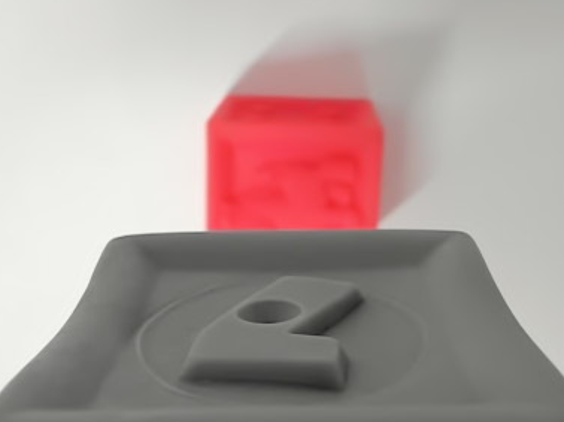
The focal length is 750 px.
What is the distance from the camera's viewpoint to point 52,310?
30.6cm

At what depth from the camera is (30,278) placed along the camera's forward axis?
0.991 feet

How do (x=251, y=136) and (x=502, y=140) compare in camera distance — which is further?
(x=502, y=140)

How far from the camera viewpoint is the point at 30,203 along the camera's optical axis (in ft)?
0.962

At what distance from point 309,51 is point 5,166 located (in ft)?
0.402

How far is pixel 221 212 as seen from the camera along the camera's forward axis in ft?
0.777

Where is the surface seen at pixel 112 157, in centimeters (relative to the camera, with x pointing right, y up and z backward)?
(-6.4, 2.0, -28.7)

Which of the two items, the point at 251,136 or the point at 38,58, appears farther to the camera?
the point at 38,58

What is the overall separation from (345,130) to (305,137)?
0.012 metres

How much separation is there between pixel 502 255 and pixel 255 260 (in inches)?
8.14

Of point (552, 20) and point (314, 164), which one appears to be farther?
point (552, 20)

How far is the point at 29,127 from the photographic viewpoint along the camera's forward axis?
0.285 metres

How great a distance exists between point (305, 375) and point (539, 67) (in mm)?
223

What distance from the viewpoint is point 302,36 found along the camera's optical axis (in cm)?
27.1

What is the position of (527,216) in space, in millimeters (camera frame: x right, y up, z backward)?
(94, -2, -287)

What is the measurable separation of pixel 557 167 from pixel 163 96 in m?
0.149

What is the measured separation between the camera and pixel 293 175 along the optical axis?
0.763 feet

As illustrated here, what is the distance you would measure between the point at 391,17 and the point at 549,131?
0.072 metres

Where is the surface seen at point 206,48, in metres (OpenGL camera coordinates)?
(-0.027, 0.059, -0.274)

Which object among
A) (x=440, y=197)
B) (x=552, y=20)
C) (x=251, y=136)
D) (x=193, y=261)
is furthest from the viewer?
(x=440, y=197)

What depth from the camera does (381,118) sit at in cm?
27.9

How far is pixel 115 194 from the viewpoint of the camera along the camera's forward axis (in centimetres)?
29.1

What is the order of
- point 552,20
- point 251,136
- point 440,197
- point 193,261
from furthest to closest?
point 440,197 → point 552,20 → point 251,136 → point 193,261
